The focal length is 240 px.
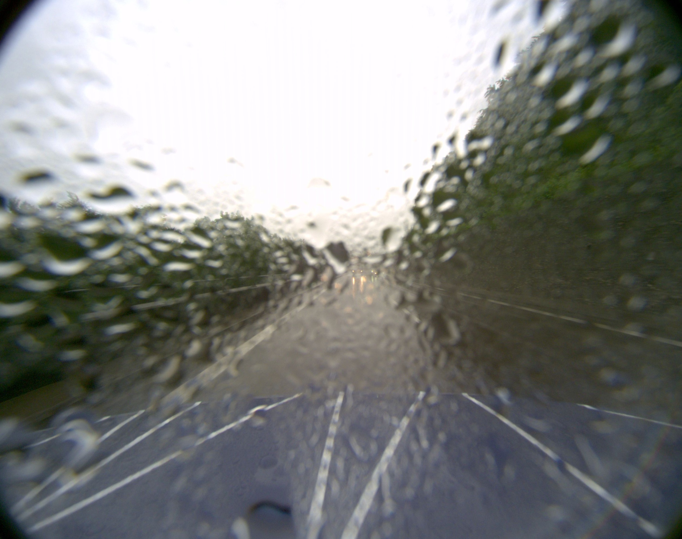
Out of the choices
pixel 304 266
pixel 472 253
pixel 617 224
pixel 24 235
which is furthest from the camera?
pixel 304 266

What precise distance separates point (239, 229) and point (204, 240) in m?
5.66

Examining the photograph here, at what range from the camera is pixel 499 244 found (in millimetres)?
13041

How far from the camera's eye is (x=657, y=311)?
19.0 feet

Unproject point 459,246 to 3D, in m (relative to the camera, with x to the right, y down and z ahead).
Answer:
(8.89, -1.95, 18.19)

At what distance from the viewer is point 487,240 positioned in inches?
566

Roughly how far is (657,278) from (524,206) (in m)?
7.32

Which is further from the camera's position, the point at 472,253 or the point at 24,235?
the point at 24,235

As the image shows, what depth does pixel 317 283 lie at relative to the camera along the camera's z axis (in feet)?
76.5

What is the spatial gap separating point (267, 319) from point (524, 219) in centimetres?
1250

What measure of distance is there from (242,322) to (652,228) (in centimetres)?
1139

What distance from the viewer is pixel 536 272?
9.83m

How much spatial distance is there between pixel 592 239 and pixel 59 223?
33832mm

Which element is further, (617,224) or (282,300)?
(282,300)

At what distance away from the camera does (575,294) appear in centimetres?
792

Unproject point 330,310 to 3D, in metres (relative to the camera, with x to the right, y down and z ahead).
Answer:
(-0.48, 1.52, 9.60)

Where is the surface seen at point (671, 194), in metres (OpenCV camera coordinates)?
(8.49, -2.01, 6.18)

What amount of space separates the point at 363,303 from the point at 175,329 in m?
7.67

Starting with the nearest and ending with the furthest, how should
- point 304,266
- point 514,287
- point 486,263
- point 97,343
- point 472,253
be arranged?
point 97,343 < point 514,287 < point 486,263 < point 472,253 < point 304,266

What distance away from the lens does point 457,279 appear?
1714 centimetres

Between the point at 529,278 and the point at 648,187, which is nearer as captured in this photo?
the point at 648,187

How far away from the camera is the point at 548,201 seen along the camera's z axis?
40.5ft

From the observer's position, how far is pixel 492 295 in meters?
12.0
